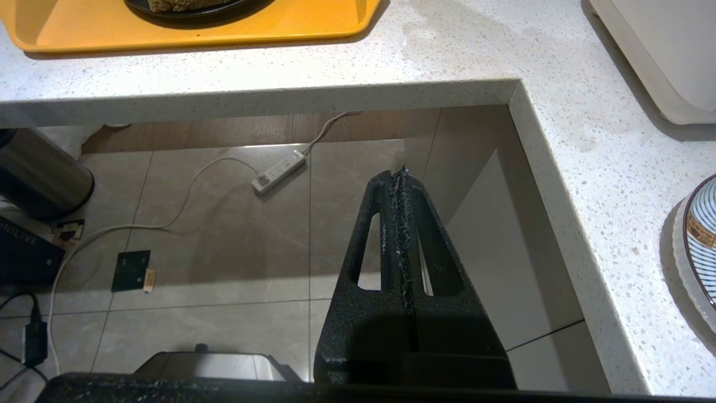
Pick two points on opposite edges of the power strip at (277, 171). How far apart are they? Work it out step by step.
Real size ~ 21.1 cm
Endpoints: (254, 189), (301, 154)
Size in pixels = sqrt((301 - 254)**2 + (189 - 154)**2) = 59 px
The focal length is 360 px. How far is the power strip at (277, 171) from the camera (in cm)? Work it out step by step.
Distance from the camera = focal length * real size / size in pixels = 360 * 21.1 / 59 = 128.7 cm
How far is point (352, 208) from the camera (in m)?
1.250
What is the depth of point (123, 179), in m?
1.307
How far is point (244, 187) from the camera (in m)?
1.291
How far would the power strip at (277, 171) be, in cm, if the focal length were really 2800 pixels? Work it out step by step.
Distance from the camera = focal length * real size / size in pixels = 2800 * 21.1 / 59 = 1001.4 cm
